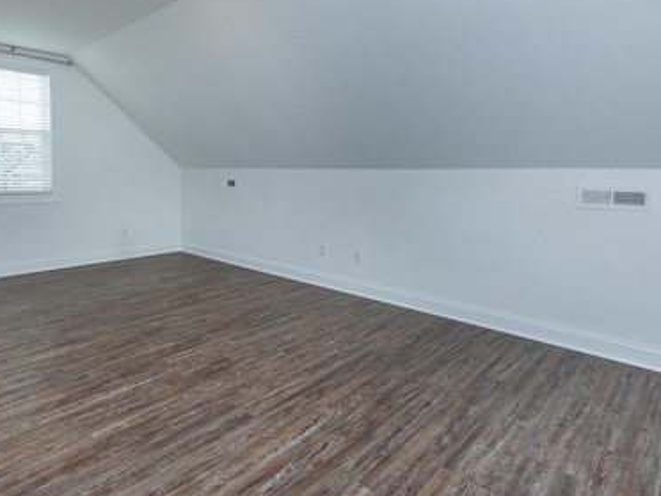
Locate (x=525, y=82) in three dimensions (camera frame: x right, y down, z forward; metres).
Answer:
(1.12, -0.97, 3.13)

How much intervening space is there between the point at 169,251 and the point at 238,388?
432 cm

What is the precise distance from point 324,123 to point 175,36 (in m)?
1.44

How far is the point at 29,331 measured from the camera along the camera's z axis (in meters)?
3.25

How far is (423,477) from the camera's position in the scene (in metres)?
1.97

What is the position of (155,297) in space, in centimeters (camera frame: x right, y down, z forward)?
(-162, 46, 431)

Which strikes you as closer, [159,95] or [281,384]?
[281,384]

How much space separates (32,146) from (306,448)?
4715 mm

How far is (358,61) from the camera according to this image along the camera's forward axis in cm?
345

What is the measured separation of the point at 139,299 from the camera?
13.9ft

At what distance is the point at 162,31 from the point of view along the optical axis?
4005mm

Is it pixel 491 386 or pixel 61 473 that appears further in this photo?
pixel 491 386

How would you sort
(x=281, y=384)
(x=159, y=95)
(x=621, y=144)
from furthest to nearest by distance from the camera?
(x=159, y=95)
(x=621, y=144)
(x=281, y=384)

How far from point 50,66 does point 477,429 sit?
17.7 ft

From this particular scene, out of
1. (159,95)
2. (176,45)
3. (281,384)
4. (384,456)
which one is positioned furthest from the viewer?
(159,95)

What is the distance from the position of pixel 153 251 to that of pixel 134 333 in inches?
123

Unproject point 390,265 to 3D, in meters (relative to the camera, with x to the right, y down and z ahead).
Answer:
(0.51, 0.17, 4.59)

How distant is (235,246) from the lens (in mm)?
5938

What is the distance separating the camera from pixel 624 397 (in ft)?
9.54

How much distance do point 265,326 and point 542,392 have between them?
73.5 inches

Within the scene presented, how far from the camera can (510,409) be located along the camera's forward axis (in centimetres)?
263

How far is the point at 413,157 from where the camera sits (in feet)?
13.9

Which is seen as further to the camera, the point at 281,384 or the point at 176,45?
the point at 176,45
